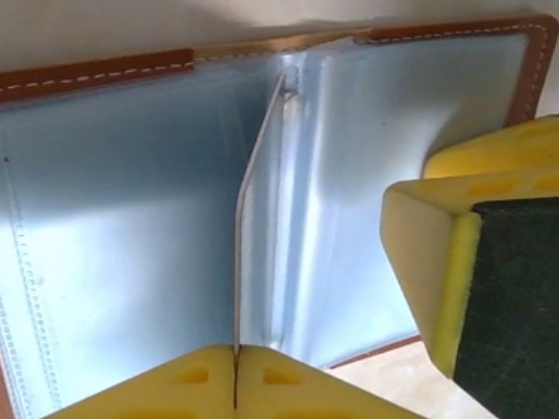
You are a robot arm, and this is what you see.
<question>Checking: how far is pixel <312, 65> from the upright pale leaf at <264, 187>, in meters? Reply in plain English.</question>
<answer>Roughly 0.031 m.</answer>
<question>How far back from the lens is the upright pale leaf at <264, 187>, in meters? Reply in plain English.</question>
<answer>Close to 0.140 m.</answer>
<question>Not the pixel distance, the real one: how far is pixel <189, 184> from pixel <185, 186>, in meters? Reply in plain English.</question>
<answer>Just about 0.001 m.</answer>
